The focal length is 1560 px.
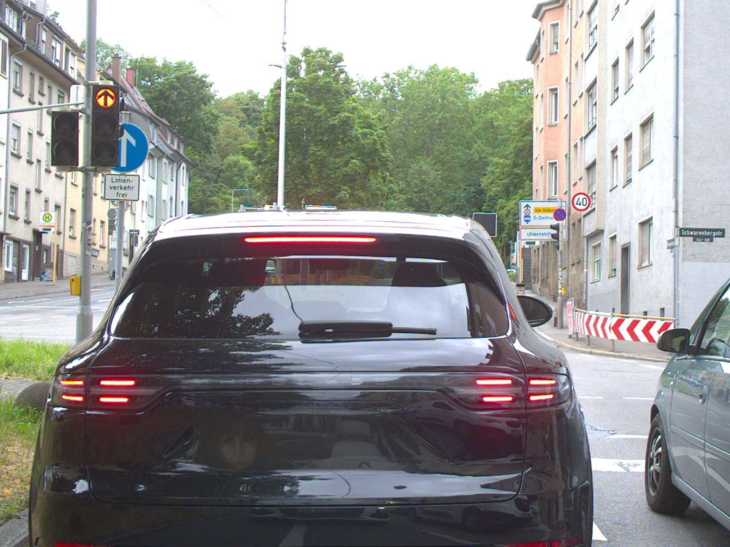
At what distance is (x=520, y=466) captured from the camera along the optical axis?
491cm

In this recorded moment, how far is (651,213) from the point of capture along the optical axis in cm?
4303

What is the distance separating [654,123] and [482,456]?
38.7 m

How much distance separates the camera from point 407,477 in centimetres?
487

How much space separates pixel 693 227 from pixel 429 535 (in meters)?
32.4

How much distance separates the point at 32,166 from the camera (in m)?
75.2

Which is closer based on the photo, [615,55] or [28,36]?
[615,55]

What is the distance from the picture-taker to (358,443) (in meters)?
4.86

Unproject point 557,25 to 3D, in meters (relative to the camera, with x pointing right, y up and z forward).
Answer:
(8.20, 10.52, 66.45)

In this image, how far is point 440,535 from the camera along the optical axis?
4828 millimetres

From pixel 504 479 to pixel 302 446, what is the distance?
2.13 feet

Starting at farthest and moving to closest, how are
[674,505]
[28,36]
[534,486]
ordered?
[28,36]
[674,505]
[534,486]

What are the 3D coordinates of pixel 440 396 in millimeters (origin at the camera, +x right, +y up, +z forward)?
(235, -385, 4898)

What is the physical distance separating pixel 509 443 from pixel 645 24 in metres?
41.2

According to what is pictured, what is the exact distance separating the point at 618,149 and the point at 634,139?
3517 mm

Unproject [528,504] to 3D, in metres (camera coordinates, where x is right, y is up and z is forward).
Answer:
(0.52, -0.72, 4.93)

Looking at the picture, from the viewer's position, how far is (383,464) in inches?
193

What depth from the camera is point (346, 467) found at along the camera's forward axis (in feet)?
16.0

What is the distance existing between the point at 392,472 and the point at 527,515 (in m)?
0.48

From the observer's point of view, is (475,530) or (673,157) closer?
(475,530)

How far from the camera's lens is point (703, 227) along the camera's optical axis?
3591 cm

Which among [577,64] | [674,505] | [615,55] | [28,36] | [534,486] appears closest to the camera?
[534,486]

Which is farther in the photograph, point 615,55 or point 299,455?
point 615,55
